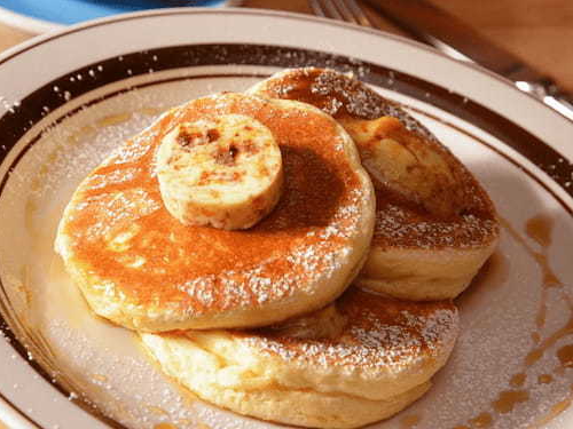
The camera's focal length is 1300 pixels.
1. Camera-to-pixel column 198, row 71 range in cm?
60.5 cm
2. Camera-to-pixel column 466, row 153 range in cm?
59.1 cm
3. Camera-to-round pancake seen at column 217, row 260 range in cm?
46.4 cm
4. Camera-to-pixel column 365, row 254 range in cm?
48.3 cm
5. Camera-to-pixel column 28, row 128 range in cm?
55.2 cm
